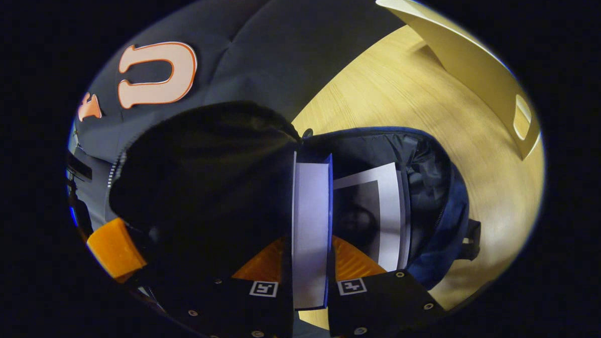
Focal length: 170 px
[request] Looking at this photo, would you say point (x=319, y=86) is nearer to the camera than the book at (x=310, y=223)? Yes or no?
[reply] no
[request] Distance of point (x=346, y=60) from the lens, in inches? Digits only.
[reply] 12.7
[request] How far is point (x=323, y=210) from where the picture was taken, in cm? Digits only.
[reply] 12.4
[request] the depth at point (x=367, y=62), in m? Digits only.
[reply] 0.257
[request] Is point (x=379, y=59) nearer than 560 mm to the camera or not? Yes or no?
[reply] yes
